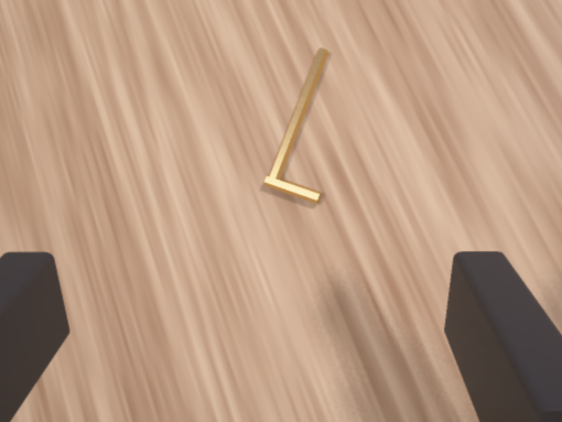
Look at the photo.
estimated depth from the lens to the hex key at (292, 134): 0.250 m.
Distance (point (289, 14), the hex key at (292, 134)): 0.067 m.
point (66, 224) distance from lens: 0.282 m.
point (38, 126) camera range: 0.298 m.
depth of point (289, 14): 0.267 m.
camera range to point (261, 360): 0.242 m.
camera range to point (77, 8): 0.304 m.
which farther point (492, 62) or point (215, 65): Point (215, 65).
